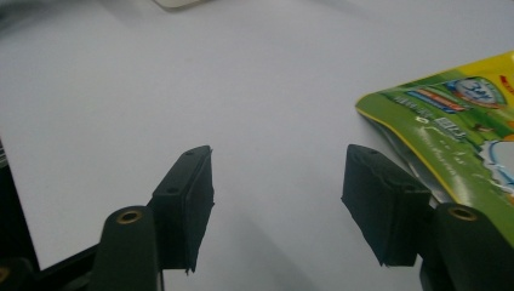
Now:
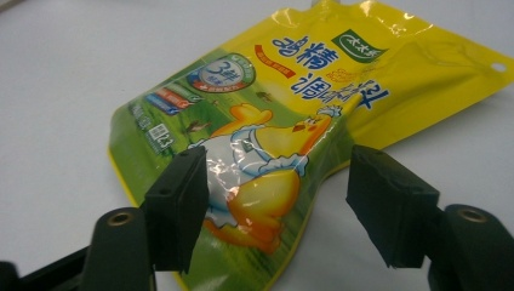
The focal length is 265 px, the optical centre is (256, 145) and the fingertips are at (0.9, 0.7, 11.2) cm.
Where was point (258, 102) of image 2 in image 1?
out of view
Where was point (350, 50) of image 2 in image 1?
out of view
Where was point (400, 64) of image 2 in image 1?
out of view
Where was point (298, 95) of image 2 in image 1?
out of view
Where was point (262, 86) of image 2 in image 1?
out of view
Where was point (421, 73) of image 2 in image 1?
out of view
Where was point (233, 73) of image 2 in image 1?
[485, 94]
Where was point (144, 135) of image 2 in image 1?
[431, 122]
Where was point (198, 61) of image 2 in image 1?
[436, 75]
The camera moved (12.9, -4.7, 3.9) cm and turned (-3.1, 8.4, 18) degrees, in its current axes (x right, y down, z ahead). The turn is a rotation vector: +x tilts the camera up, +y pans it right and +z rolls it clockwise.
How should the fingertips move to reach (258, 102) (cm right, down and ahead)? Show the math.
In image 1: out of view, so can't triangulate
Depth by eye ≈ 14.4 cm
Right of the camera = (x - centre x) × depth / focal length = (258 - 256) × 14.4 / 265 = 0.1 cm
Down from the camera = (y - centre y) × depth / focal length = (102 - 145) × 14.4 / 265 = -2.3 cm
From the fingertips = (right, down, depth) - fingertips = (0.1, -2.3, 14.4) - (0.9, 0.7, 11.2) = (-0.8, -3.0, 3.2) cm
Is that point where the fingertips would close? no
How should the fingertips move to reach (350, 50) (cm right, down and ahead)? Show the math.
In image 1: out of view, so can't triangulate
Depth by eye ≈ 16.3 cm
Right of the camera = (x - centre x) × depth / focal length = (350 - 256) × 16.3 / 265 = 5.8 cm
Down from the camera = (y - centre y) × depth / focal length = (50 - 145) × 16.3 / 265 = -5.8 cm
From the fingertips = (right, down, depth) - fingertips = (5.8, -5.8, 16.3) - (0.9, 0.7, 11.2) = (4.9, -6.5, 5.1) cm
Is that point where the fingertips would close? no
